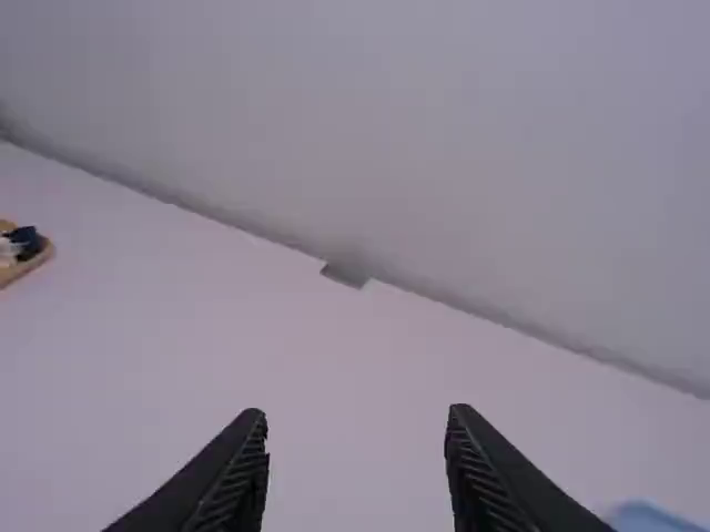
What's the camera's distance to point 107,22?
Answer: Roughly 59.4 cm.
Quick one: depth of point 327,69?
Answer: Close to 50.1 cm.
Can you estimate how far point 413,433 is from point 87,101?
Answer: Estimated: 70.7 cm.
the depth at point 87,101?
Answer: Maybe 69.4 cm.
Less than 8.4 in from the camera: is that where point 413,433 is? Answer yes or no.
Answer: no
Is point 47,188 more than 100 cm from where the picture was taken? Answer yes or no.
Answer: no
